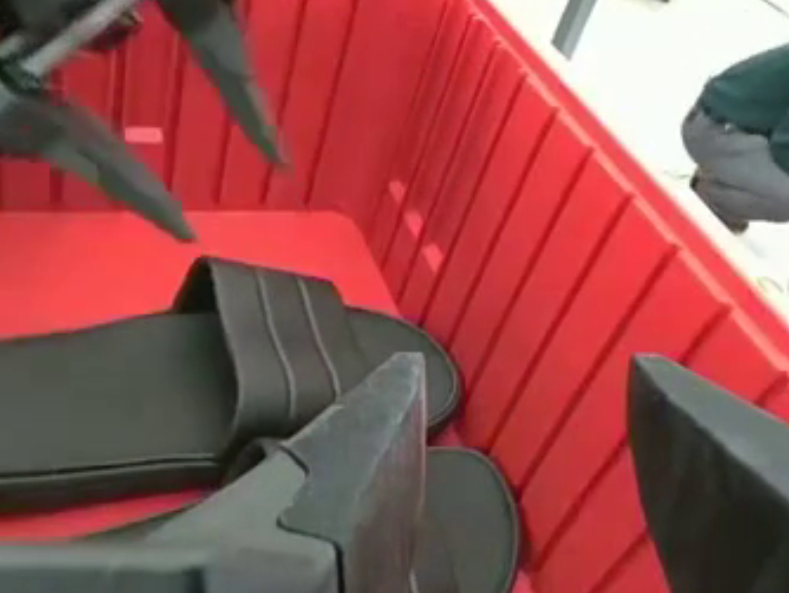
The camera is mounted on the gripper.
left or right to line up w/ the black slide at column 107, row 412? left
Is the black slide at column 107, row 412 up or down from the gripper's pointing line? down
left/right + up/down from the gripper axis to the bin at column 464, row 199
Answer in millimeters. 4 left, 63 down
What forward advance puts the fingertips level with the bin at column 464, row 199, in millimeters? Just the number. 302
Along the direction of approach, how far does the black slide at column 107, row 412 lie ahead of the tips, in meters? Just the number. 0.192
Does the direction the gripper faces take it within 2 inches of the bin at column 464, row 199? Nope
